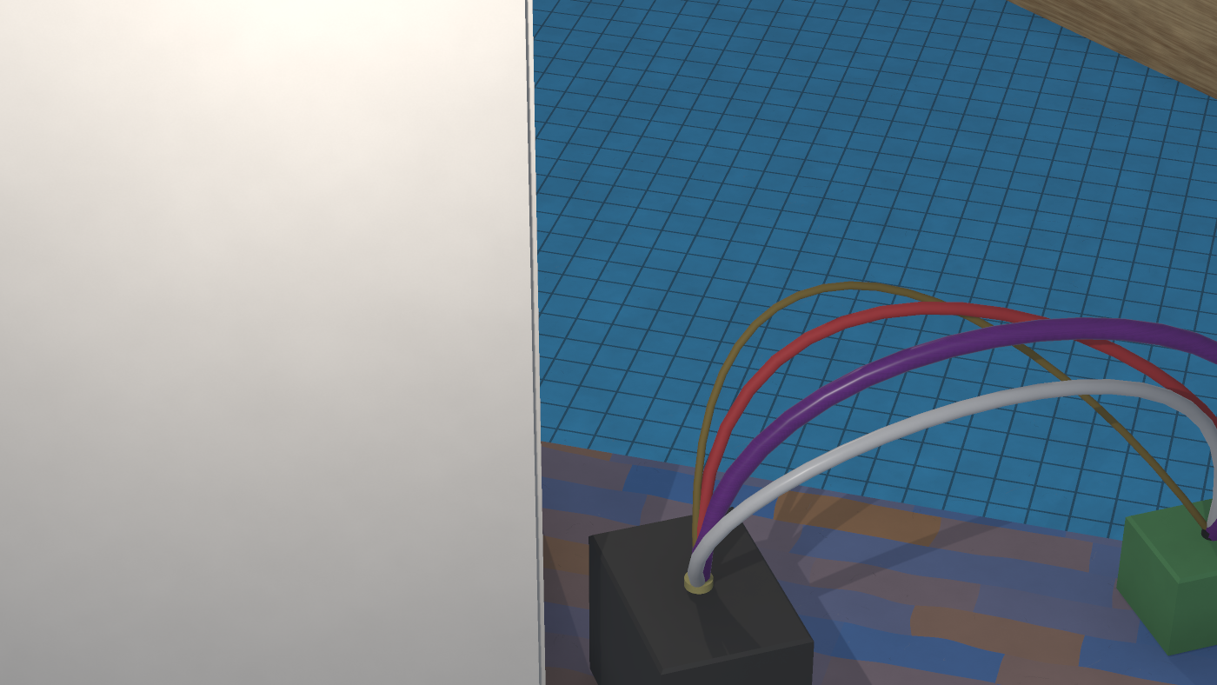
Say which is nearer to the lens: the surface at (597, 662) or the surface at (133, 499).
surface at (133, 499)
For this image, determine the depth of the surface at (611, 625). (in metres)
1.56
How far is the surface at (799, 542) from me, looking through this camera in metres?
1.74
